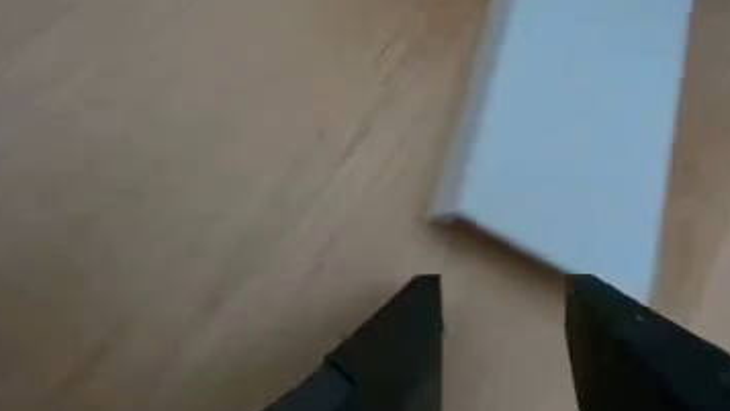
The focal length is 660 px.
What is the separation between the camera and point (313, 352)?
0.337 feet

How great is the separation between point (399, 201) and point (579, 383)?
4.2cm

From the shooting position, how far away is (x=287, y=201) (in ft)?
0.34

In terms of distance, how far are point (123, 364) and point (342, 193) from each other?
40mm

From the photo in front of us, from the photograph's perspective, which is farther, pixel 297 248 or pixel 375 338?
pixel 297 248

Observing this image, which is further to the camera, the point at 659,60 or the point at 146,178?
the point at 659,60

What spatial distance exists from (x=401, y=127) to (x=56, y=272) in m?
0.06

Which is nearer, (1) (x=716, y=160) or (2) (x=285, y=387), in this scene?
(2) (x=285, y=387)

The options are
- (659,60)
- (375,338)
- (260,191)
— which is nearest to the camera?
(375,338)

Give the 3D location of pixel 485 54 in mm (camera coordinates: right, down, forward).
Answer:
(24, -30, 130)

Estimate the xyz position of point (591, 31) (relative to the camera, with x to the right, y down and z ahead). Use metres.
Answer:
(0.051, -0.039, 0.144)

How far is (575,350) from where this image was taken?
9.7 cm

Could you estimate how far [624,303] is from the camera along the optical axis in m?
0.09

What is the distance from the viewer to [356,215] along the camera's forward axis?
0.11 m

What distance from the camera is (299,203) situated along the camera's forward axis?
0.346 ft

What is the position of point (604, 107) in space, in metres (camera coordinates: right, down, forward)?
(0.053, -0.022, 0.140)

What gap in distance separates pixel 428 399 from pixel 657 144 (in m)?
0.09

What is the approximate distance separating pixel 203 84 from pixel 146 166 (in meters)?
0.02

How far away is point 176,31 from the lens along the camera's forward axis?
102mm

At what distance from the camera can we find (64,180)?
91 mm

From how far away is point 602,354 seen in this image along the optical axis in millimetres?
85

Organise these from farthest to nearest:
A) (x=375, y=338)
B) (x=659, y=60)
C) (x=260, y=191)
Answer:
(x=659, y=60) → (x=260, y=191) → (x=375, y=338)
